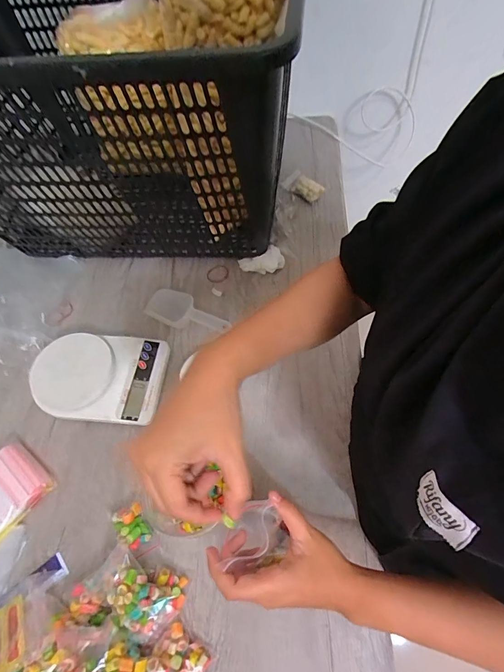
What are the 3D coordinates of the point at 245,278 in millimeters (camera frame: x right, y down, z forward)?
(-6, -91, 596)

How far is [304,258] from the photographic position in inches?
23.65

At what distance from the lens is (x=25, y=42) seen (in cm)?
72.1

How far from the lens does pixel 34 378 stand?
1.730ft

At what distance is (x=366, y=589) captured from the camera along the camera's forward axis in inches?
10.16

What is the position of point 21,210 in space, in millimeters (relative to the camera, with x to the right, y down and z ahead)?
(-316, -170, 545)

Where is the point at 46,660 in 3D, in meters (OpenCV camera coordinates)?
(-0.207, 0.332, 0.348)

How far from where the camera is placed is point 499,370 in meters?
0.164

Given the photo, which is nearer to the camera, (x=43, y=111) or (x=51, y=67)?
(x=51, y=67)

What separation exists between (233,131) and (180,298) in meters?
0.246

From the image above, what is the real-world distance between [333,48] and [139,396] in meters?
0.670

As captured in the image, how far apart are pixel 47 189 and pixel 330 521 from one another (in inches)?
21.45

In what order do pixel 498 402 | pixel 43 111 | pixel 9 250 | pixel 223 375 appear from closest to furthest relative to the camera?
pixel 498 402, pixel 223 375, pixel 43 111, pixel 9 250

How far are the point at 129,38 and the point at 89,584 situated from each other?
741 millimetres

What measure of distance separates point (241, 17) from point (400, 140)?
1.734 ft

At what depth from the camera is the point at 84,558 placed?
0.421 meters

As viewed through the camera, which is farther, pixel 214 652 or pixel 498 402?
pixel 214 652

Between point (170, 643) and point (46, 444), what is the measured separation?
303mm

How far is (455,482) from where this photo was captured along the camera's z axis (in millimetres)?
166

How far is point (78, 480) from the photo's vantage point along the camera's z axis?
1.568 feet

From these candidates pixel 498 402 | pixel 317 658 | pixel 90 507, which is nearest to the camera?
pixel 498 402

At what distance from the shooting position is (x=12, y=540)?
1.458 ft

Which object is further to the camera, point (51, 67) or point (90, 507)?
point (90, 507)
